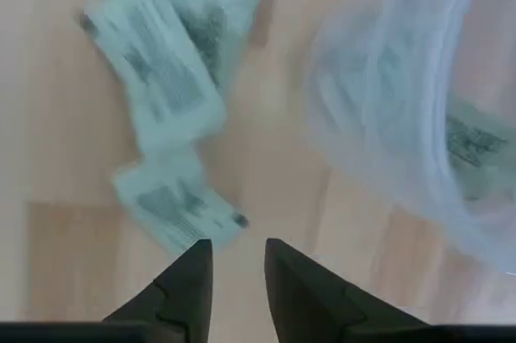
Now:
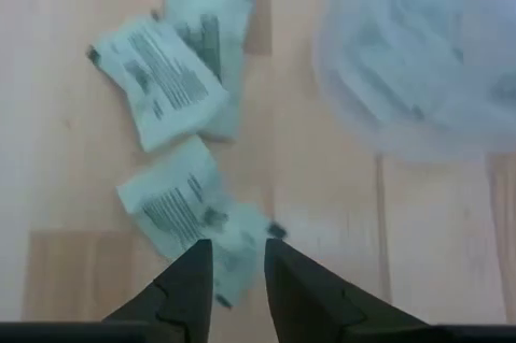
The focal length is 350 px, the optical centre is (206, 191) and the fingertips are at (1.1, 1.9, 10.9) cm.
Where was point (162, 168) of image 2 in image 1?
[155, 167]
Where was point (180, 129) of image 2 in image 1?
[175, 135]
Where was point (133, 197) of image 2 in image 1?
[127, 187]
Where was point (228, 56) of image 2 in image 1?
[228, 52]
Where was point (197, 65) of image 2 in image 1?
[197, 66]
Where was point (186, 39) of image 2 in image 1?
[189, 26]
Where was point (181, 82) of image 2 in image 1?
[180, 84]
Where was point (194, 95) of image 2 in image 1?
[191, 100]
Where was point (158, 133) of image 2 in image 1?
[154, 135]
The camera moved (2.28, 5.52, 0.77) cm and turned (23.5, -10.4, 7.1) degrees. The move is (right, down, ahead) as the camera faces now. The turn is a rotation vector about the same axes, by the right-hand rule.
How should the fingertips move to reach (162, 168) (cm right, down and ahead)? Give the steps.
Match in image 1: (155, 167)
Lens distortion: small
Without the rotation = (155, 167) rotated by (-23.5, 10.4, -7.1) degrees = (225, 318)
Disparity in y = 318 - 168 = 150 px
Pixels from centre = 318 - 191 = 127 px
Depth = (focal length × move down - pixels from centre × move ahead) / disparity = (350 × 5.52 - 127 × 0.77) / 150 = (1932 - 97.79) / 150 = 1834.21 / 150 = 12.2 cm
Right of the camera = (x - centre x) × depth / focal length = (162 - 206) × 12.2 / 350 = -1.5 cm
Down from the camera = (y - centre y) × depth / focal length = (168 - 191) × 12.2 / 350 = -0.8 cm
From the fingertips = (right, down, depth) - fingertips = (-1.5, -0.8, 12.2) - (1.1, 1.9, 10.9) = (-2.6, -2.7, 1.3) cm
If I closed now, would that point be between the fingertips? no
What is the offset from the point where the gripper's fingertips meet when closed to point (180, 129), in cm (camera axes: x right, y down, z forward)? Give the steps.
Match in image 1: (175, 135)
Lens distortion: small
Without the rotation = (175, 135) rotated by (-23.5, 10.4, -7.1) degrees = (242, 281)
Disparity in y = 281 - 129 = 152 px
Pixels from centre = 281 - 191 = 90 px
Depth = (focal length × move down - pixels from centre × move ahead) / disparity = (350 × 5.52 - 90 × 0.77) / 152 = (1932 - 69.3) / 152 = 1862.7 / 152 = 12.3 cm
Right of the camera = (x - centre x) × depth / focal length = (180 - 206) × 12.3 / 350 = -0.9 cm
Down from the camera = (y - centre y) × depth / focal length = (129 - 191) × 12.3 / 350 = -2.2 cm
From the fingertips = (right, down, depth) - fingertips = (-0.9, -2.2, 12.3) - (1.1, 1.9, 10.9) = (-2.0, -4.1, 1.4) cm
If I closed now, would that point be between the fingertips? no
